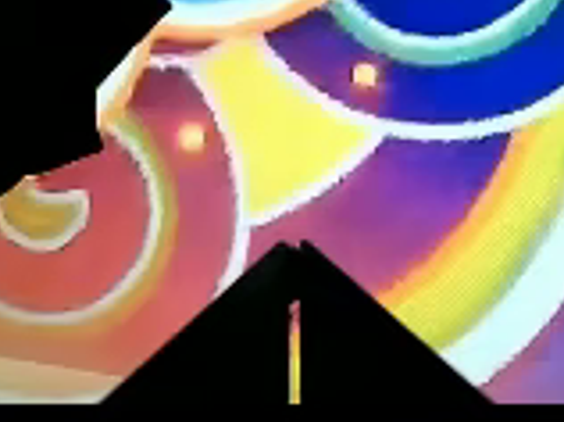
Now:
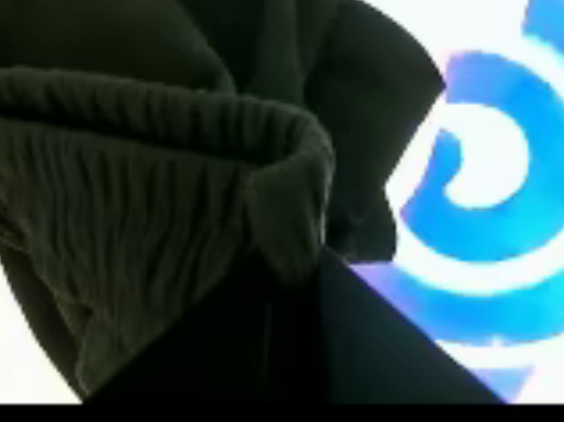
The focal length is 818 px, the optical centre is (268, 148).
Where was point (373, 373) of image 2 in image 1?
on the gripper
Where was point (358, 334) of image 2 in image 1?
on the gripper
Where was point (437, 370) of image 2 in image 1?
on the gripper
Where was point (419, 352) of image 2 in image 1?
on the gripper
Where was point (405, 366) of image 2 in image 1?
on the gripper
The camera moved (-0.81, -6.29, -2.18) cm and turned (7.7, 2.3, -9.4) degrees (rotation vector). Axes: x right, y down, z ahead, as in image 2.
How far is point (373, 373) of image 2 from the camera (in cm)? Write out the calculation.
Match in image 1: it moves with the camera, so can't triangulate
Depth by eye ≈ 11.1 cm
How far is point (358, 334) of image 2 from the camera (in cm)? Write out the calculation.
Match in image 1: it moves with the camera, so can't triangulate
Depth by eye ≈ 12.1 cm
